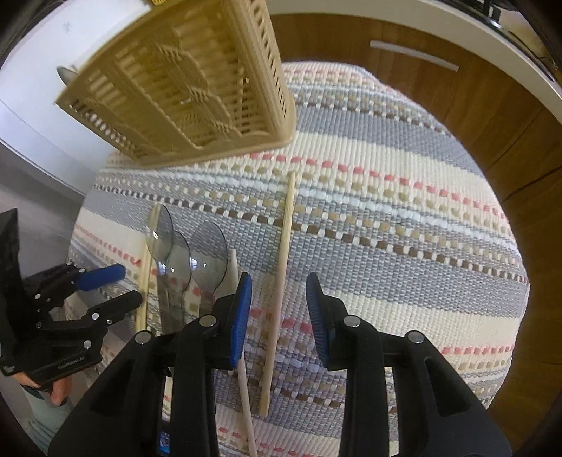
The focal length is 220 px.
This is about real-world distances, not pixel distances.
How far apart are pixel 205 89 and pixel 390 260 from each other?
0.174 meters

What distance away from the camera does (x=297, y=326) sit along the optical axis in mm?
143

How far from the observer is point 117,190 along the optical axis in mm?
222

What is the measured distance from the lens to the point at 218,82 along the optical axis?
110mm

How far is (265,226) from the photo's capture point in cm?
16.7

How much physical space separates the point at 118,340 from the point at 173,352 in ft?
0.628

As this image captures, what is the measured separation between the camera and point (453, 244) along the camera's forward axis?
0.132 meters

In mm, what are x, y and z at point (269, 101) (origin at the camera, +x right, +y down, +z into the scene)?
(-8, -90, 132)

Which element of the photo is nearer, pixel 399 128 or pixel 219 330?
pixel 219 330

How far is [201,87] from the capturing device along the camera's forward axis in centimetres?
11.2

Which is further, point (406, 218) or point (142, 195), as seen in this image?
point (142, 195)

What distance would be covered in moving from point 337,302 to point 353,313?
0.057 m

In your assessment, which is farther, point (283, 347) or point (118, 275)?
point (118, 275)

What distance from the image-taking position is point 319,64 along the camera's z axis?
203 mm

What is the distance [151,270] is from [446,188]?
280mm

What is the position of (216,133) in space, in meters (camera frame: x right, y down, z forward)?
(-0.052, -0.079, 0.159)

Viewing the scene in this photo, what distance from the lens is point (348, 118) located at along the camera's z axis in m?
0.177

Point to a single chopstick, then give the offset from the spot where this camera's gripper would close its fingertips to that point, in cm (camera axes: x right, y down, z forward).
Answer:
(285,253), offset (0.2, -1.9, 2.8)
